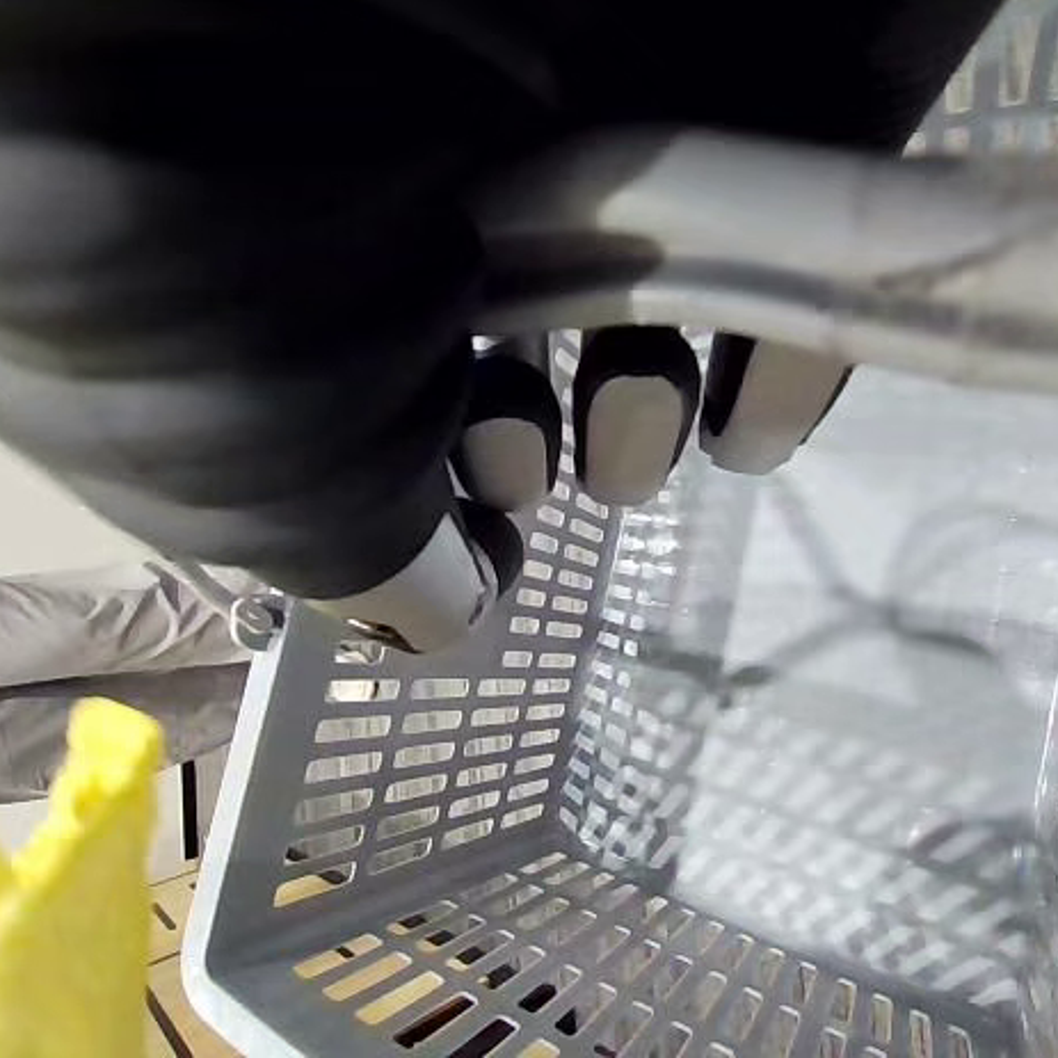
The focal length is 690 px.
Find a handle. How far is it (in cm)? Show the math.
Position in the image: (983, 247)
Opposite edges: (864, 362), (872, 159)
Size in the image = √((872 − 864)² + (362 − 159)²) = 203 px
True size ≈ 1.6 cm
Depth = focal length × true size ÷ size in the image = 690 × 1.6 ÷ 203 = 5.4 cm
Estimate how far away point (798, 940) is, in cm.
28.8
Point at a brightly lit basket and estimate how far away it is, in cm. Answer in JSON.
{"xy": [476, 874], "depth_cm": 29.8}
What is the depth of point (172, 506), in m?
0.063
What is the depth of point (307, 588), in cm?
8.4
